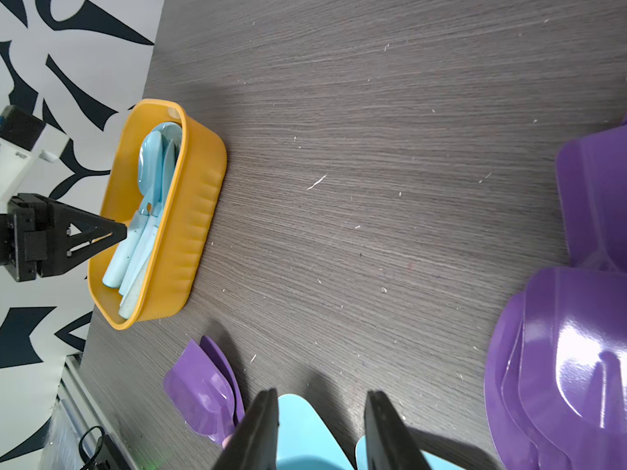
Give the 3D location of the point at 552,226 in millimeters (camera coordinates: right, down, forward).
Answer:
(142, -5, 170)

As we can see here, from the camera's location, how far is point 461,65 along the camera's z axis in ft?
0.705

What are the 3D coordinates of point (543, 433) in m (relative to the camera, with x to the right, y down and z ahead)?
(0.121, 0.098, 0.151)

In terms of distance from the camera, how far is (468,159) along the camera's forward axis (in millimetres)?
203

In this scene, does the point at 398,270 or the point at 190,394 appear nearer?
the point at 398,270

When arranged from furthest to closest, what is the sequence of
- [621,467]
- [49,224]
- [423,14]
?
[49,224], [423,14], [621,467]

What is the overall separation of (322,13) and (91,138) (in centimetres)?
47.6

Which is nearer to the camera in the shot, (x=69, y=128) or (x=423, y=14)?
(x=423, y=14)

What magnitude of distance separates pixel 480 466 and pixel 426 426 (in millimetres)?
35

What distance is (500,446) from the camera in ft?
0.541

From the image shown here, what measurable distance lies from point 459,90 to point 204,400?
35.3cm

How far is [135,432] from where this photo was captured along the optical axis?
41.5 centimetres

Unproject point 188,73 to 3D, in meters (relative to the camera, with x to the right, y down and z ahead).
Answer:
(-0.190, -0.230, 0.463)

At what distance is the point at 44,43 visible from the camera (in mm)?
487

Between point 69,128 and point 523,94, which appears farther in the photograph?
point 69,128

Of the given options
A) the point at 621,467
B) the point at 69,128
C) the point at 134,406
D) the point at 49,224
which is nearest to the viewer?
the point at 621,467

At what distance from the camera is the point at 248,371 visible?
11.95 inches

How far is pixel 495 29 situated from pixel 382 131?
98 millimetres

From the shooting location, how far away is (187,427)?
35.1cm

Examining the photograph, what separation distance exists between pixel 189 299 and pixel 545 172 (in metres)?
0.376

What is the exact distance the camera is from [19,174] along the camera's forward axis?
0.286 metres

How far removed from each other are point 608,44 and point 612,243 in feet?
0.369

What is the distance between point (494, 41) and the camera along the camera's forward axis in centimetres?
20.3
